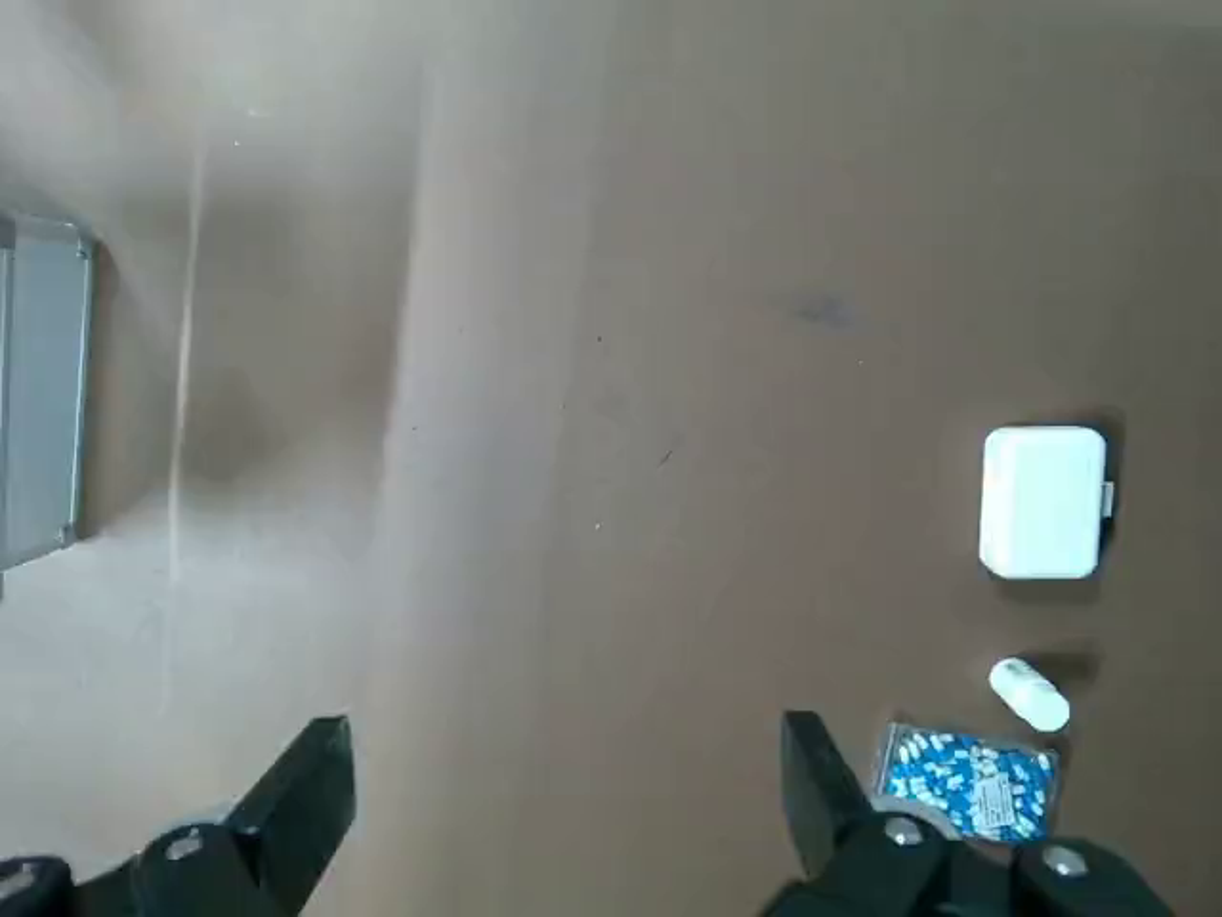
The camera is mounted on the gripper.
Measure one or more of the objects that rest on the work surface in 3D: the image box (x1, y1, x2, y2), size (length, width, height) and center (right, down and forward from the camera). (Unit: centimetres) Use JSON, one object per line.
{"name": "white plastic box", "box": [980, 426, 1111, 579], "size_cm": [10.5, 8.0, 3.9], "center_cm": [30.9, 2.8, 52.9]}
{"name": "small white bottle", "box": [989, 657, 1071, 732], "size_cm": [3.1, 3.0, 5.8], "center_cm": [30.6, 17.2, 54.0]}

